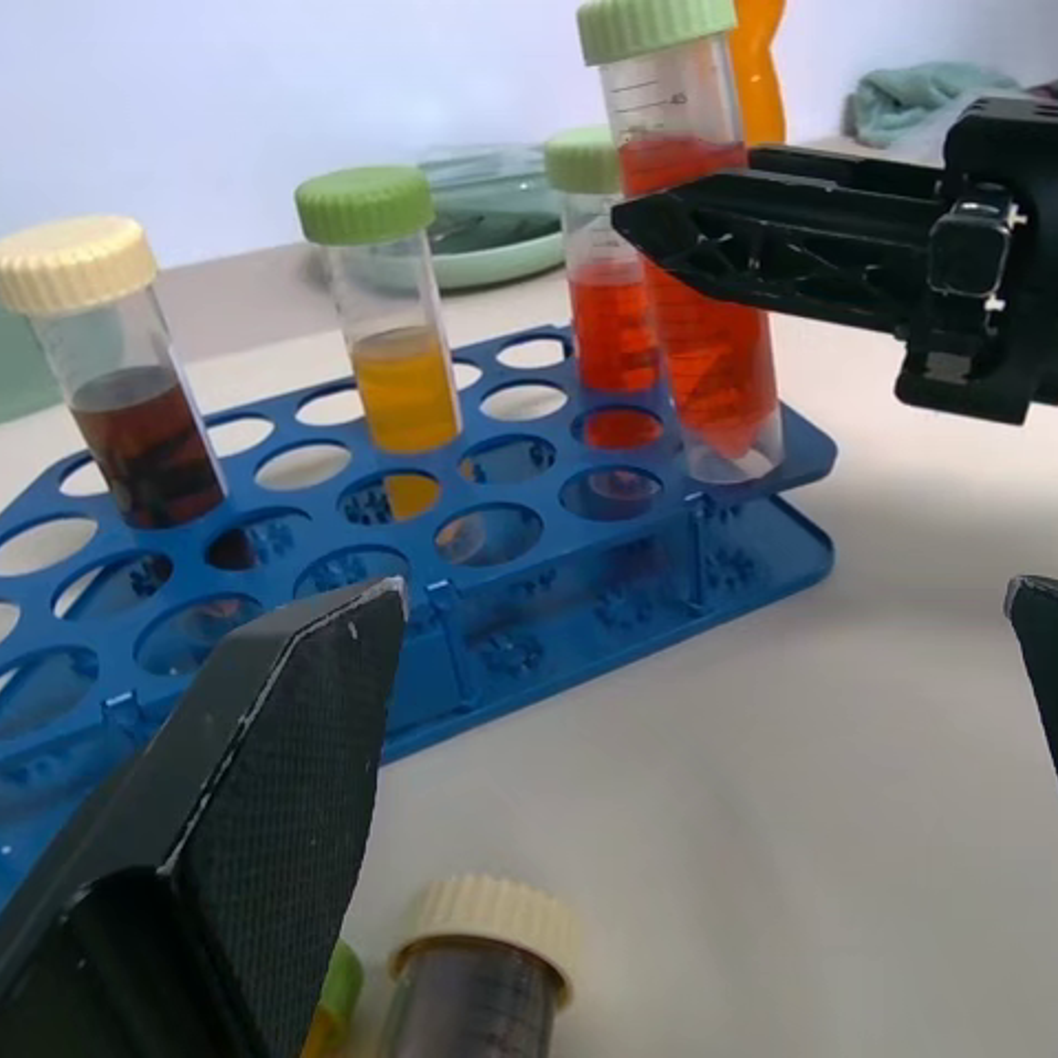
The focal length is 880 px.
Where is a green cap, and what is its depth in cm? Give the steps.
Pixel: (351, 208)
Edges: (300, 216), (431, 194)
Span in the image = √((431 − 300)² + (216 − 194)²) = 133 px
Real span ≈ 3.3 cm
Distance from the camera = focal length × real span / span in the image = 880 × 3.3 / 133 = 21.8 cm
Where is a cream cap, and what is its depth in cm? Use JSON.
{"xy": [82, 263], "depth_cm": 19.4}
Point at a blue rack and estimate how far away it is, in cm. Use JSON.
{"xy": [563, 560], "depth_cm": 21.5}
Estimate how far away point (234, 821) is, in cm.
6.2
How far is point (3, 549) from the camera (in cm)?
25.3
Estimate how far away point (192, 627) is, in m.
0.212
